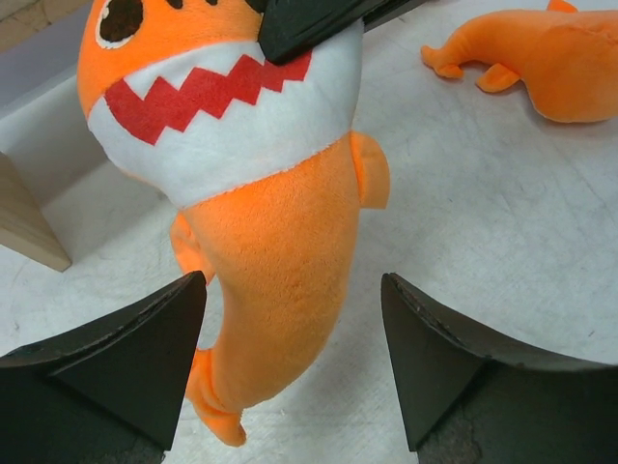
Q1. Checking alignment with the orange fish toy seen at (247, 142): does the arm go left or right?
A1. Left

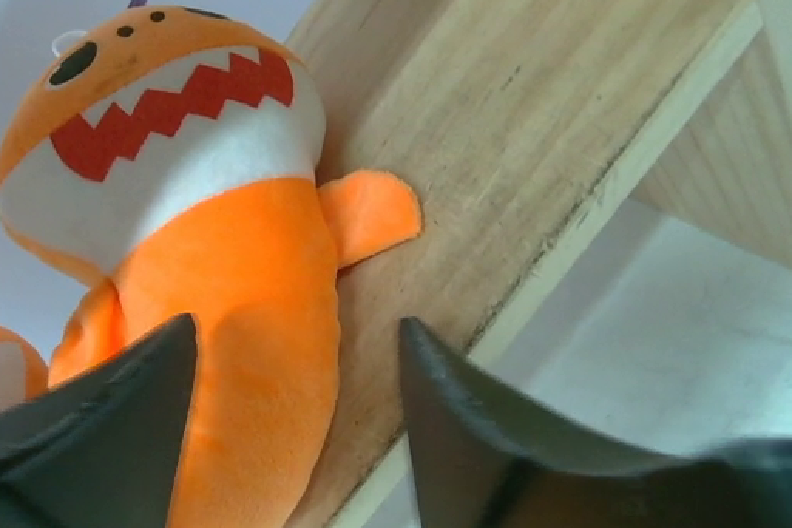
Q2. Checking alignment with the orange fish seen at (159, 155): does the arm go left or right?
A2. Left

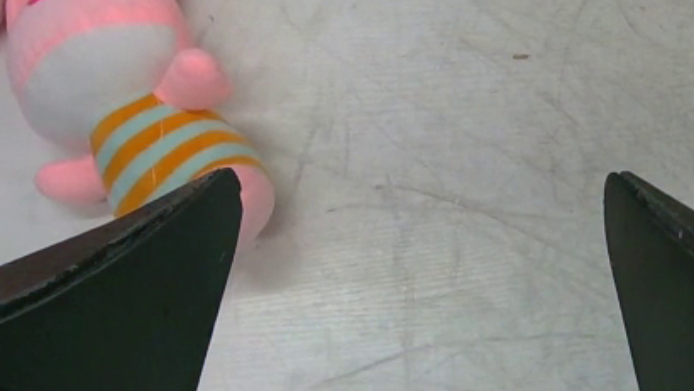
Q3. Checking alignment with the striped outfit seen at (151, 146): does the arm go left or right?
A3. Left

